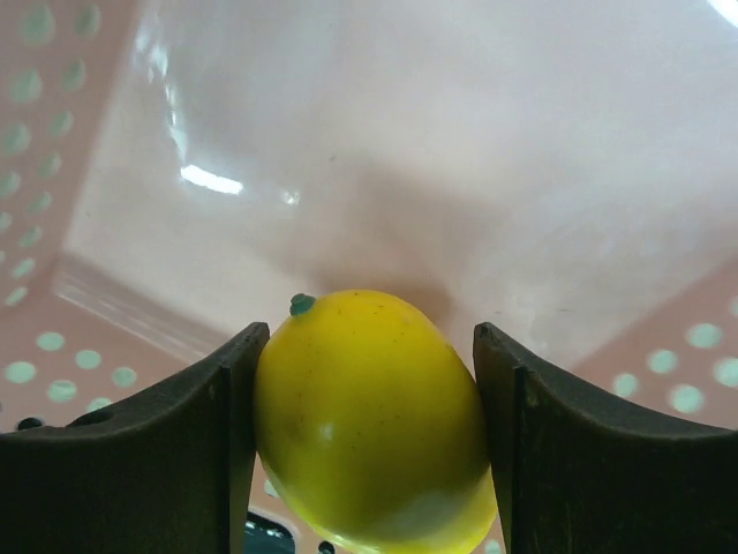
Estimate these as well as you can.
<question>So how far is the yellow mango near <362, 416> from the surface at <409, 294>? Give it in millimeters.</question>
<answer>67</answer>
<question>So how far is the surface at <540, 120> from the surface at <476, 92>? Give it in millimeters.</question>
<answer>20</answer>
<question>So how far is the surface at <190, 466> from the surface at <133, 55>? Give it in millimeters.</question>
<answer>114</answer>
<question>So how far is the surface at <324, 182> from the surface at <16, 143>? Give it in millimeters.</question>
<answer>81</answer>
